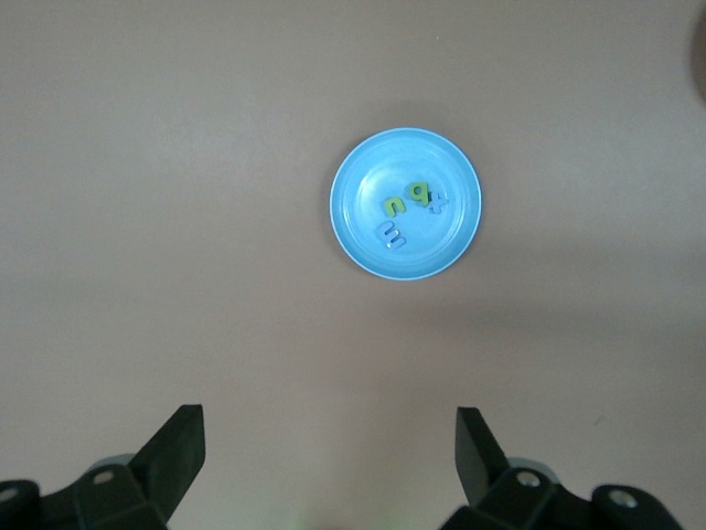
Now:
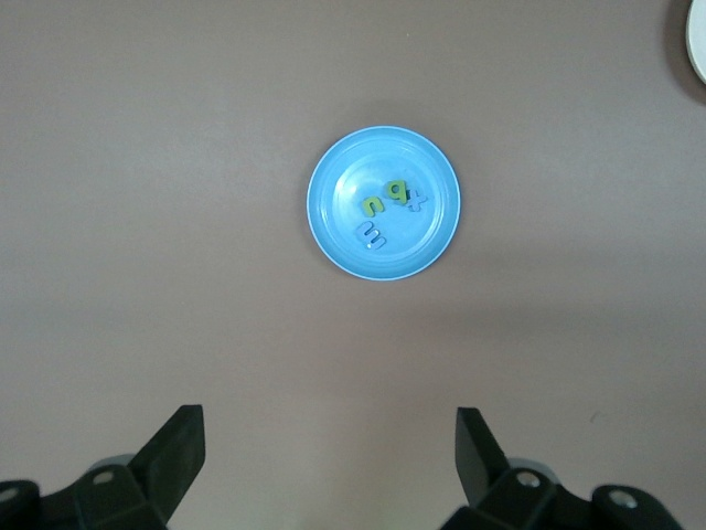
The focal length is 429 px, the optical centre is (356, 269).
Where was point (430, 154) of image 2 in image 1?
[454, 157]
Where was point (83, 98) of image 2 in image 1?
[110, 86]
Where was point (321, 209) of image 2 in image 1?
[343, 207]
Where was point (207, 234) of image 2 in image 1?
[229, 227]
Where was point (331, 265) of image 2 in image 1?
[350, 262]
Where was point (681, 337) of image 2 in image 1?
[687, 347]
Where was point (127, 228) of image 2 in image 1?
[149, 216]
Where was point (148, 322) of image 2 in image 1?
[166, 311]
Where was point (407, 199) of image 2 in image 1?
[429, 201]
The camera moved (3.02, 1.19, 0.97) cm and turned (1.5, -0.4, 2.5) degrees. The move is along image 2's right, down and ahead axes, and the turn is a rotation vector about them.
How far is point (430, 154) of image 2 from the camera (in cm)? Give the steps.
Same point in image 1: (454, 157)
Lens distortion: small
Corrected for the turn = (454, 157) rotated by (-1.5, 0.4, -2.5) degrees = (452, 165)
Parallax in x = 452 - 430 = 22 px
Pixels from centre = 452 - 356 = 96 px
Depth = (focal length * move right - pixels from centre * move ahead) / parallax = (429 * 3.02 - 96 * 0.97) / 22 = (1295.58 - 93.12) / 22 = 1202.46 / 22 = 54.7 cm
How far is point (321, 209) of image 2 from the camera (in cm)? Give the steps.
Same point in image 1: (343, 207)
Lens distortion: small
Corrected for the turn = (343, 207) rotated by (-1.5, 0.4, -2.5) degrees = (344, 219)
Parallax in x = 344 - 321 = 23 px
Pixels from centre = 344 - 356 = -12 px
Depth = (focal length * move right - pixels from centre * move ahead) / parallax = (429 * 3.02 - (-12) * 0.97) / 23 = (1295.58 - (-11.64)) / 23 = 1307.22 / 23 = 56.8 cm
